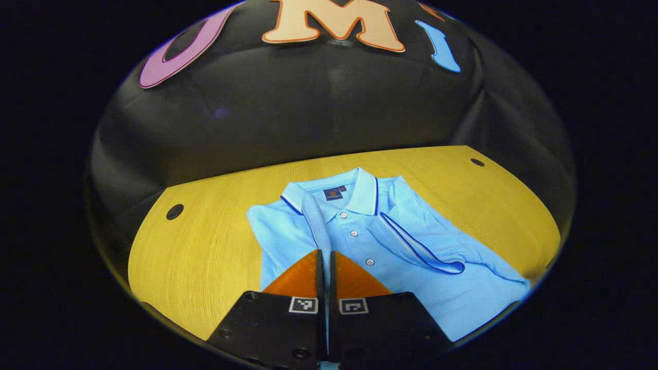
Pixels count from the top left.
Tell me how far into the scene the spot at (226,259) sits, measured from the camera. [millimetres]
162 mm
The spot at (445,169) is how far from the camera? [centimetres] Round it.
32 cm
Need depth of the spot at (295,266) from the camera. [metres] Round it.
0.11 m
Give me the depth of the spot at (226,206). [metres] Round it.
0.26 m
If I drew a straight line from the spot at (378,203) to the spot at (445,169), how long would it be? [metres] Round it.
0.23 m
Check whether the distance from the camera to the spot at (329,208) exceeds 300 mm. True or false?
False
